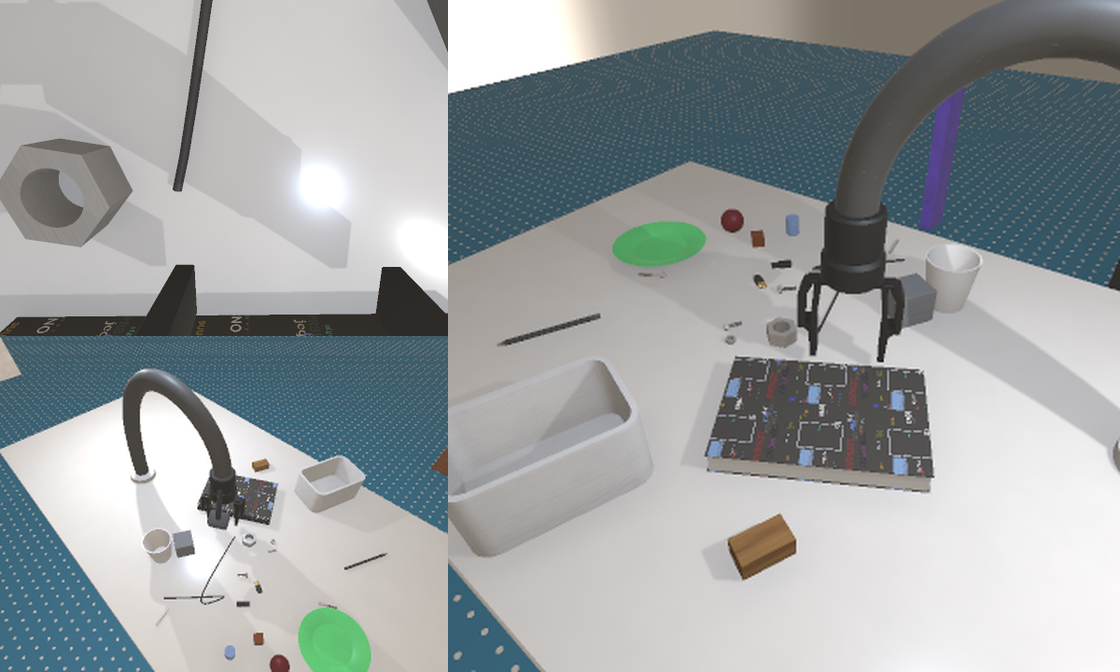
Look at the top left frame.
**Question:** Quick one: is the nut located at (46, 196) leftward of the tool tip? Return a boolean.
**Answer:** True

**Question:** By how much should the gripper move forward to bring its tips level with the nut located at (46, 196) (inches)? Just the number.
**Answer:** 0.4

